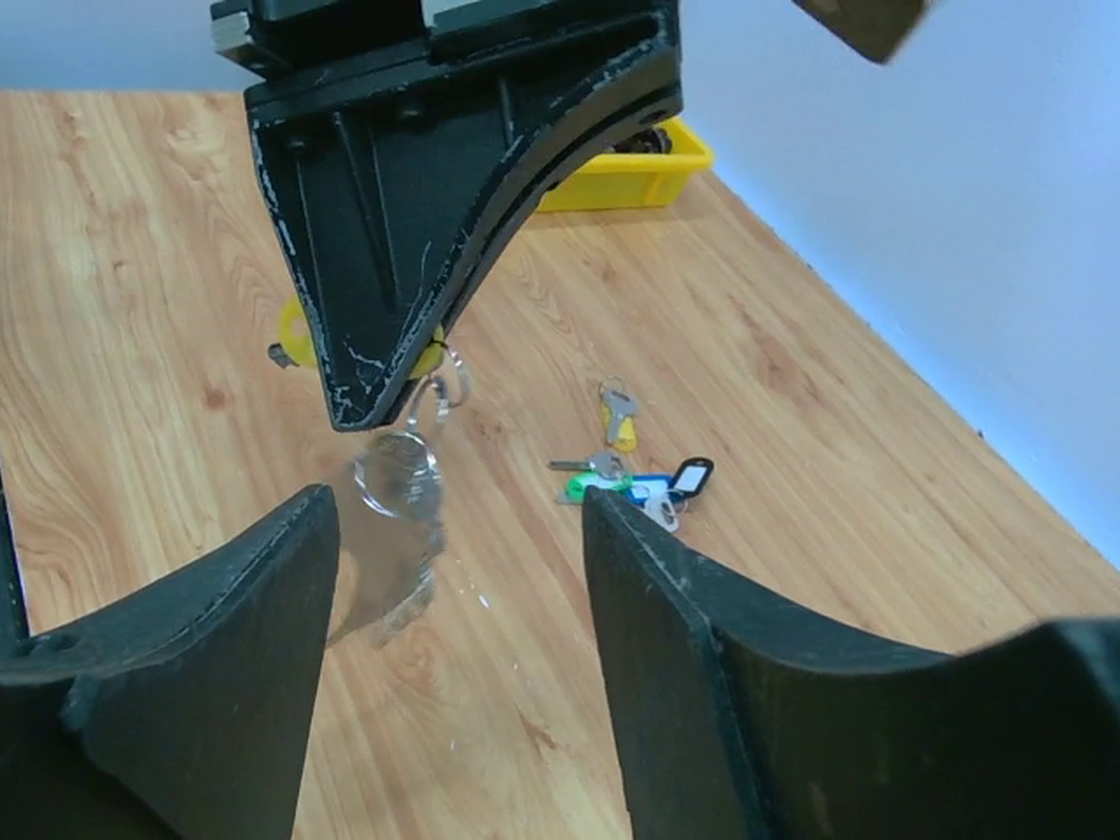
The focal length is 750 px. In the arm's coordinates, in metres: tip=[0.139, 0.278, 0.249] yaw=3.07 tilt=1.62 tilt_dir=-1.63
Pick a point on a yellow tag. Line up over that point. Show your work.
Yellow tag: pixel (298, 345)
Where the gripper would land: (308, 823)
Gap right in the picture ~ -0.035 m
Gap up in the picture ~ 0.068 m
Picture right, in the arm's axes = (cos(yaw), sin(yaw)) = (cos(3.07), sin(3.07)) = (-0.997, 0.072)
Picture up, in the arm's axes = (-sin(yaw), cos(yaw)) = (-0.072, -0.997)
Move = gap right * picture right + gap up * picture up = -0.035 * (-0.997, 0.072) + 0.068 * (-0.072, -0.997) = (0.030, -0.070) m
Goal = tip + move = (0.139, 0.278) + (0.030, -0.070) = (0.169, 0.208) m
Length of the move = sqrt(0.030**2 + (-0.070)**2) = 0.076 m
Lined up before moving (within 0.02 m)? 0.076 >= 0.02, so no
